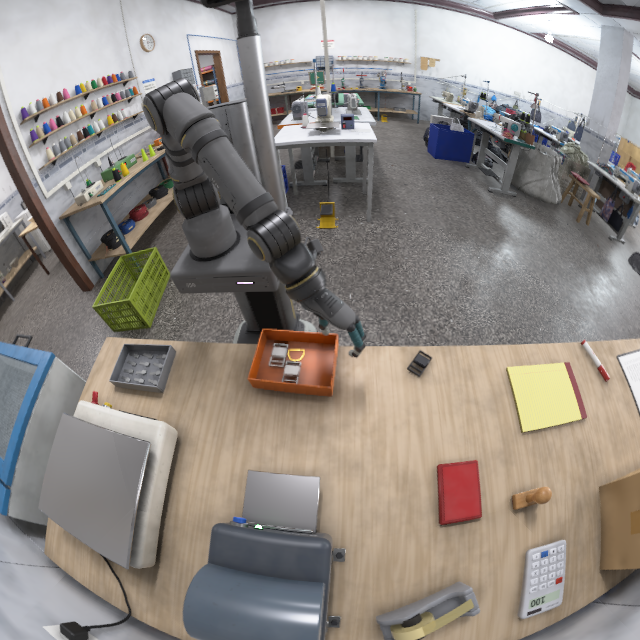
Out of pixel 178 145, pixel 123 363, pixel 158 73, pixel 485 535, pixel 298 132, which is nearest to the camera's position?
pixel 485 535

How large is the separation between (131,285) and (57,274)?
6.127 feet

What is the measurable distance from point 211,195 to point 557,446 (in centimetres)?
93.2

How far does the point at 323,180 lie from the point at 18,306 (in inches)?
172.99

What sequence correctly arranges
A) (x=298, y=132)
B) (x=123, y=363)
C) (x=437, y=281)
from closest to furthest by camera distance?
1. (x=123, y=363)
2. (x=437, y=281)
3. (x=298, y=132)

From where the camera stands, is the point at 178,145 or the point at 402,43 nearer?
the point at 178,145

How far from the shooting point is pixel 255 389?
0.533 metres

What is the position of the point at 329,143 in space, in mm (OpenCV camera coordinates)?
(70, -1307, 1772)

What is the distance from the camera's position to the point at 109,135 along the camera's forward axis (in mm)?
1897

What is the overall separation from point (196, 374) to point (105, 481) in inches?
12.01

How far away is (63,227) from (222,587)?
2.847m

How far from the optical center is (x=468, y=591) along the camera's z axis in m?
0.224

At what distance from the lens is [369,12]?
11.169 feet

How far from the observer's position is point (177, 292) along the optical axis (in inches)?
75.41

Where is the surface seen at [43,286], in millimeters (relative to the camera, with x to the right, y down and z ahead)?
(-3593, -435, 2309)

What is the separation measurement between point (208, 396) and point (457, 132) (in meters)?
4.419

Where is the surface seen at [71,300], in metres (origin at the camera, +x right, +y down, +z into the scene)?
(-2.540, -0.199, 2.032)

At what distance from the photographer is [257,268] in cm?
62.2

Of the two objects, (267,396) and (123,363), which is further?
(123,363)

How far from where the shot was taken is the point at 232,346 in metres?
0.602

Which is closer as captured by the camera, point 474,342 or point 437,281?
point 474,342

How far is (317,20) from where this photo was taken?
12.058 ft

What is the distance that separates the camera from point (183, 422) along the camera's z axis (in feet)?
1.609
